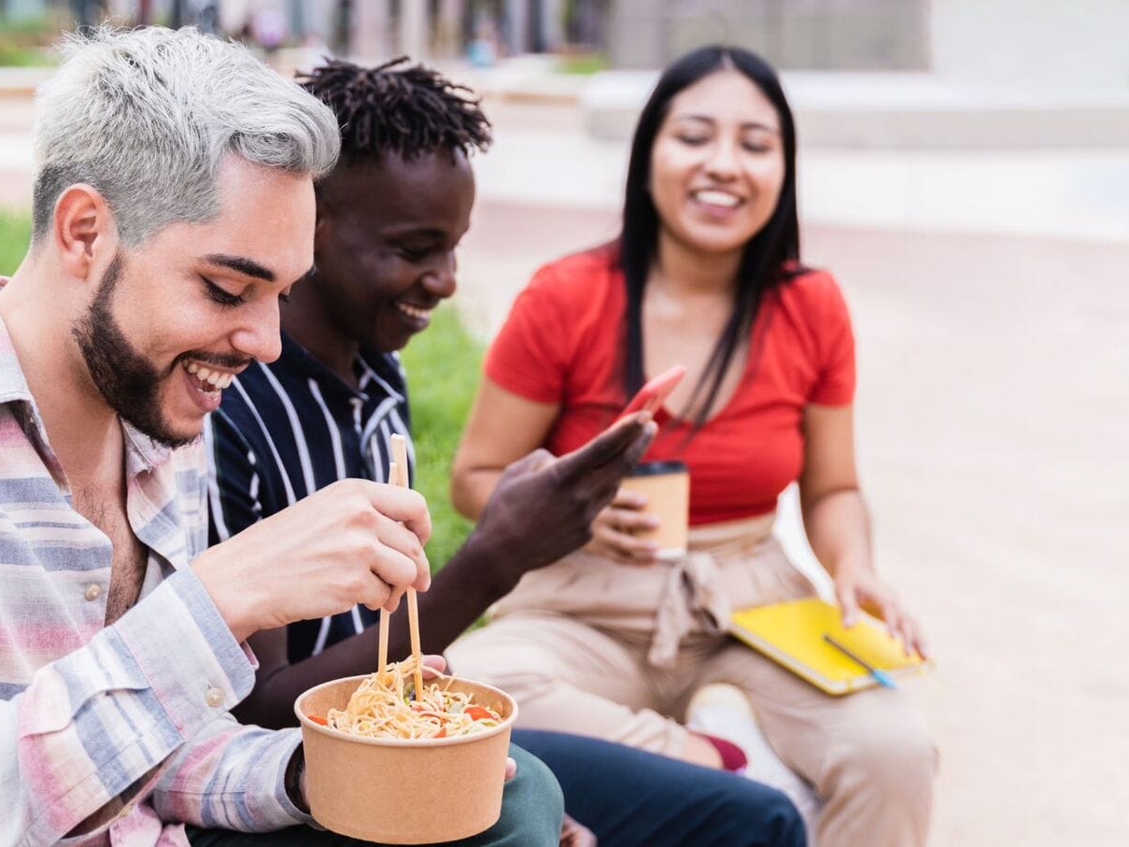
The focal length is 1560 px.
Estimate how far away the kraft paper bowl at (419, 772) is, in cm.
173.3
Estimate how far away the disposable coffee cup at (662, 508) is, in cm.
303.7
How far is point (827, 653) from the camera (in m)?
3.15
